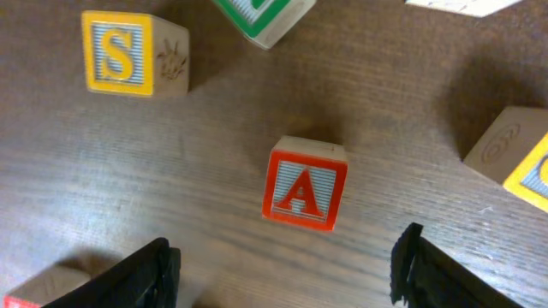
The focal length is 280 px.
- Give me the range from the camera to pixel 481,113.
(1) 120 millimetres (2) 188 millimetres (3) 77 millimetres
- (1)
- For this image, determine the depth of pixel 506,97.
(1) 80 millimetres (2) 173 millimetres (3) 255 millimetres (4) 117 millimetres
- (4)
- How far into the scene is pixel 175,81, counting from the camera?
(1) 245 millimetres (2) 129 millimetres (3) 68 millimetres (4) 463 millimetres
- (2)
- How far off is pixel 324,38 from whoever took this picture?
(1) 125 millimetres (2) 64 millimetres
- (1)
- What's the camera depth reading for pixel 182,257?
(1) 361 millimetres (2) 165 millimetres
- (2)
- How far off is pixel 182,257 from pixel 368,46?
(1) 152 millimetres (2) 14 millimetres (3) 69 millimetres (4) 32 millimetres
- (1)
